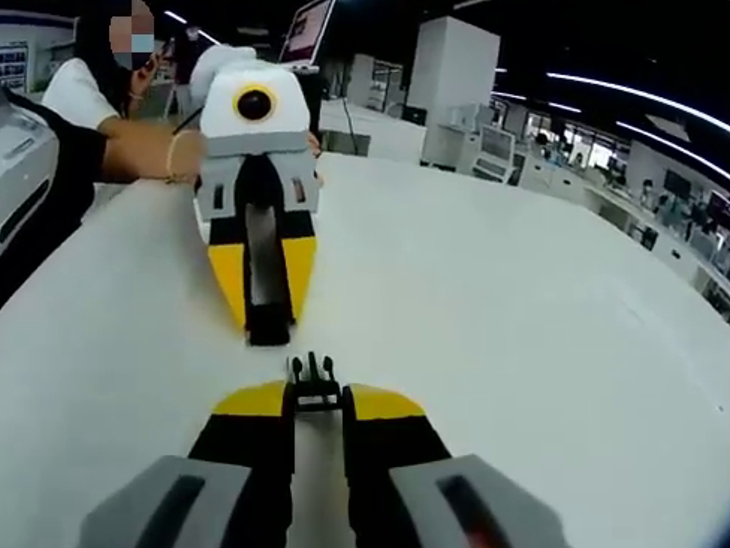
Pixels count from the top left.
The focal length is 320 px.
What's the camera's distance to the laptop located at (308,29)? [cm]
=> 69.6 centimetres
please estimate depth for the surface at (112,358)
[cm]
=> 11.9 centimetres
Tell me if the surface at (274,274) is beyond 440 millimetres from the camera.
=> No
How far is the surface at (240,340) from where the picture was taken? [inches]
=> 6.2 inches
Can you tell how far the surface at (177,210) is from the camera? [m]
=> 0.267 metres
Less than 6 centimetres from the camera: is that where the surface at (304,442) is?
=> No
